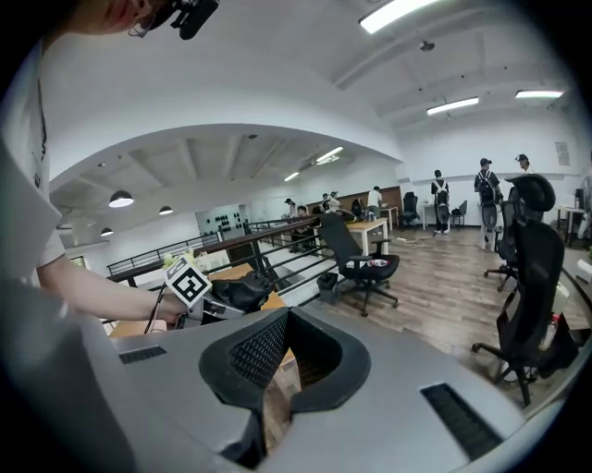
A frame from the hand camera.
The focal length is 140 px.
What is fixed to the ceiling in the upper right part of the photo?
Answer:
Long, bright strip lights are fixed to the ceiling there.
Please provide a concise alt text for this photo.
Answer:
A fisheye view from a gripper shows a spacious open workspace with office chairs, desks, railings and several people in the background.
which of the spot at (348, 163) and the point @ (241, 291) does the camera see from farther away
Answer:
The farther one is the spot at (348, 163).
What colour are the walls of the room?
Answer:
Mostly white
